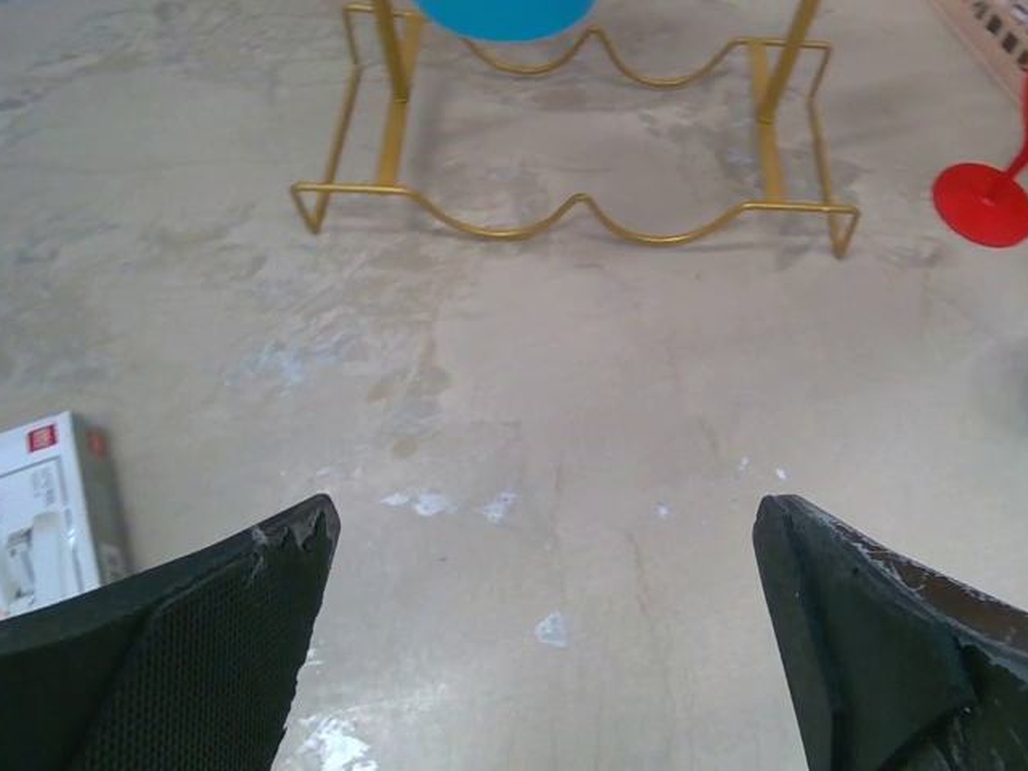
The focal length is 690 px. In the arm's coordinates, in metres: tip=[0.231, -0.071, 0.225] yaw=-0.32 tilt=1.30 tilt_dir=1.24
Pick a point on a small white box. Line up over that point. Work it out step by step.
Small white box: at (31, 513)
Spot straight below the gripper: (550, 641)
Error right in the image: about -0.241 m
Error up in the image: about 0.048 m
Image right, in the arm's axes = (cos(yaw), sin(yaw)) = (cos(-0.32), sin(-0.32)) = (0.949, -0.315)
Image up, in the arm's axes = (-sin(yaw), cos(yaw)) = (0.315, 0.949)
Move = error right * image right + error up * image up = -0.241 * (0.949, -0.315) + 0.048 * (0.315, 0.949) = (-0.214, 0.121) m
Target = tip + move = (0.231, -0.071) + (-0.214, 0.121) = (0.017, 0.050) m
Distance to move = sqrt((-0.214)^2 + 0.121^2) = 0.246 m
Already lined up (within 0.02 m)? 0.246 >= 0.02, so no
